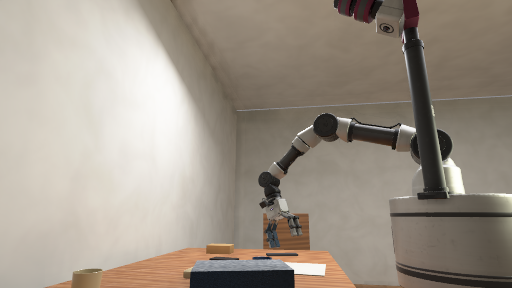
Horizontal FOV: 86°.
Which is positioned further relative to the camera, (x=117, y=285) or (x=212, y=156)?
(x=212, y=156)

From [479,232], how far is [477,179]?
4789 mm

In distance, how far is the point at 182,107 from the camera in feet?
9.173

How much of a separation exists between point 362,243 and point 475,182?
80.59 inches

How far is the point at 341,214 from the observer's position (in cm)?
457.8

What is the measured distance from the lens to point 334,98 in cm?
475.6

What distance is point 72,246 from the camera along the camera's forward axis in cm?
139.6

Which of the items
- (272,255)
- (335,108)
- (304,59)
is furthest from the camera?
(335,108)

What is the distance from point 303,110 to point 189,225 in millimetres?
3142

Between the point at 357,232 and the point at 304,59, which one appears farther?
the point at 357,232

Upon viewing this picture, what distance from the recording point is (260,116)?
524.5 centimetres

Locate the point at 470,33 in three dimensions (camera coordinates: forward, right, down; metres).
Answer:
(3.054, 2.388, -1.230)

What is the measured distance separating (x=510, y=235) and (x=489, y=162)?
193.21 inches

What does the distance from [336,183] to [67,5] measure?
14.066ft

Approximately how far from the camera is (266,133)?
202.39 inches

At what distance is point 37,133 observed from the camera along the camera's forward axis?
1230mm

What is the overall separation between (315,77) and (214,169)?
1.983 meters

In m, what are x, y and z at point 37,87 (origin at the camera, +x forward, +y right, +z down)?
(1.237, -0.985, -0.255)

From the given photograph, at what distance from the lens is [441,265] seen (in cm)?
69.9

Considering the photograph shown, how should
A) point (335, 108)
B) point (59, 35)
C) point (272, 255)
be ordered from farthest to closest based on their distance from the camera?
point (335, 108) → point (272, 255) → point (59, 35)

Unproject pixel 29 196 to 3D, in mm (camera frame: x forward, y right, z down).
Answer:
(1183, -977, 226)

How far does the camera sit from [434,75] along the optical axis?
3.965m

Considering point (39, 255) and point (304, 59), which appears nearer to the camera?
point (39, 255)
